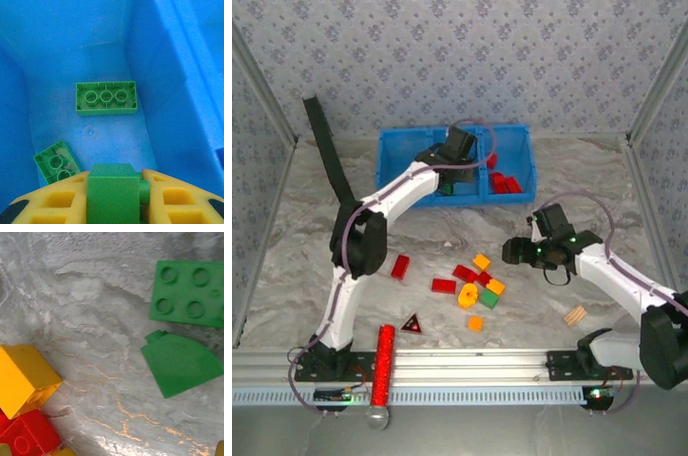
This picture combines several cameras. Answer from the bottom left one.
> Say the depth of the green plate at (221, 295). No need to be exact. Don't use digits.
Five inches
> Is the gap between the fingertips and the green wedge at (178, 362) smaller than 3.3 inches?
Yes
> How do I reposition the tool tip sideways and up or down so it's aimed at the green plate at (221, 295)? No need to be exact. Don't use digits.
Right: two inches; up: two inches
